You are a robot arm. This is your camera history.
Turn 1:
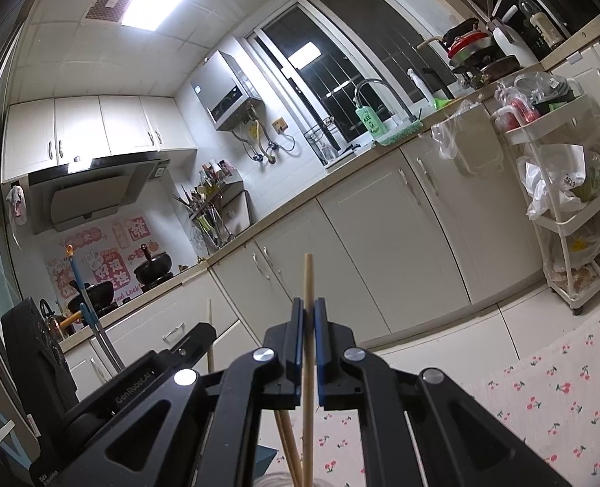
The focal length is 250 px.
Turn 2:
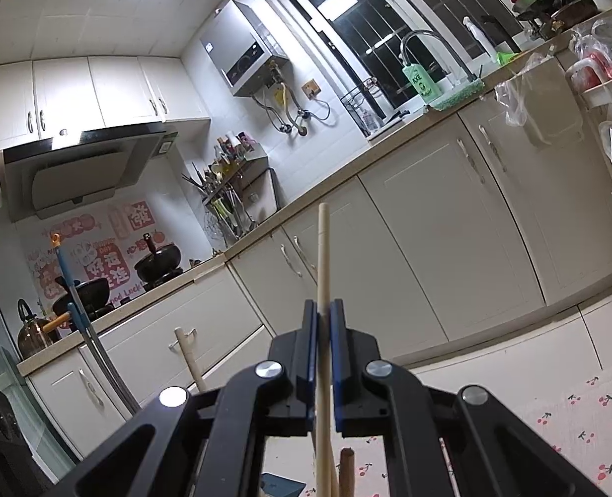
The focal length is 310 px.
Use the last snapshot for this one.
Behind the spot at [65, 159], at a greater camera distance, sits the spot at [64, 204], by 9.7 inches.
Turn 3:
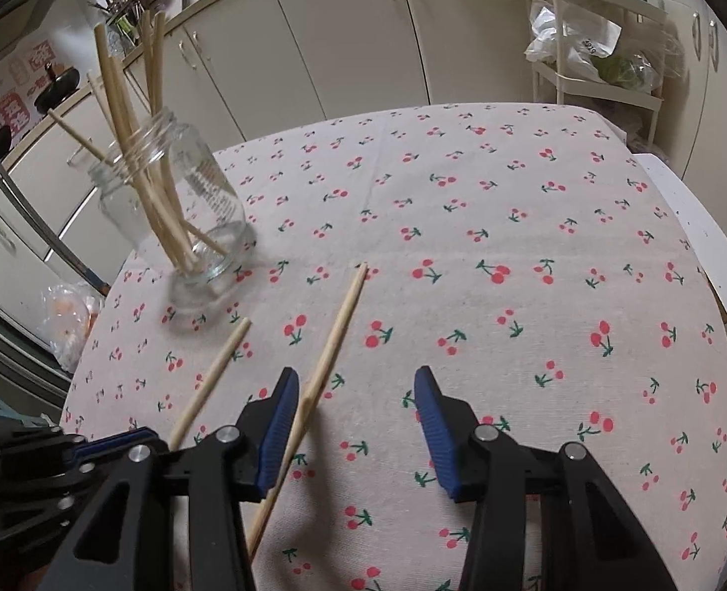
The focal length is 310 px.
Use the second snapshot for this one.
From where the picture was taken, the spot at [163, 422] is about 2.3 inches away.
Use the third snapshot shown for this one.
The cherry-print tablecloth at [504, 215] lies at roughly 6.6 inches from the camera.
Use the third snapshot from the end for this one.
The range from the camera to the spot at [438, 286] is 33.6 inches.
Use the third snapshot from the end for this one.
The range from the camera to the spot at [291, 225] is 41.0 inches.
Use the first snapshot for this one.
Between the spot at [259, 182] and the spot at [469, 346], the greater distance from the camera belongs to the spot at [259, 182].
